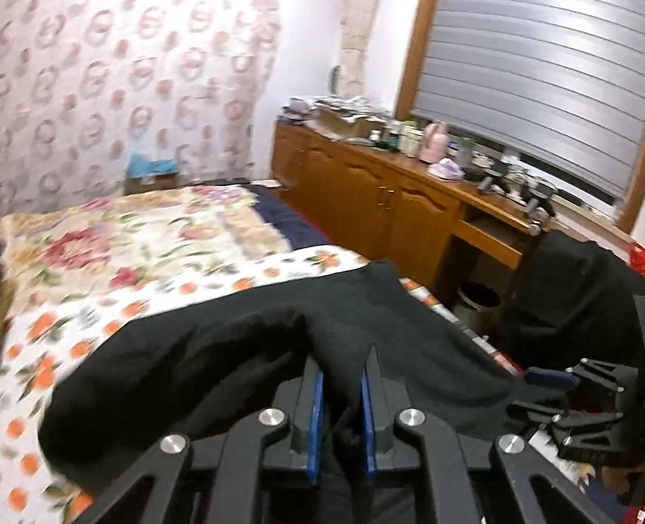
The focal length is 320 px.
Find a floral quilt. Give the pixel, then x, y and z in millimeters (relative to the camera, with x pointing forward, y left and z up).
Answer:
[137,238], at (973, 634, 85)

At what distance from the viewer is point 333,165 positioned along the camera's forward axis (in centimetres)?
178.1

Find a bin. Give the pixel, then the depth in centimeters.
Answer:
(478,298), 150.4 centimeters

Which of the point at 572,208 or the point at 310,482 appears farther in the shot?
the point at 572,208

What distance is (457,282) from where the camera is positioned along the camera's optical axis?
1520 mm

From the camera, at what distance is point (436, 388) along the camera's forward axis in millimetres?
275

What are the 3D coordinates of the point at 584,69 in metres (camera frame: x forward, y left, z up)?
(0.924, -1.202, 0.928)

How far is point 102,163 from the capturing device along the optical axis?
61.31 inches

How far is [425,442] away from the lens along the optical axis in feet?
0.21

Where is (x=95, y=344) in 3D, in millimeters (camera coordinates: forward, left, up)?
(264, 235, -82)

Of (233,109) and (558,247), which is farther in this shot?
(233,109)

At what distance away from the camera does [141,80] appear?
4.798ft

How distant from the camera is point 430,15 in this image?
1.47 metres

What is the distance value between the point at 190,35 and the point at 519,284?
2076 millimetres

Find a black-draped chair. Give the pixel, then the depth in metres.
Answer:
(573,290), 0.561 metres

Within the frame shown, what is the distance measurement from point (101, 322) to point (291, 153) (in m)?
1.98

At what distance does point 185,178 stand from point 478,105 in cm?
182.9

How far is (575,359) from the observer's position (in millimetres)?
544

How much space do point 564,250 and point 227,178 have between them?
2.02 meters

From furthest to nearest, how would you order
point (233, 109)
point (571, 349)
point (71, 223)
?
1. point (233, 109)
2. point (71, 223)
3. point (571, 349)
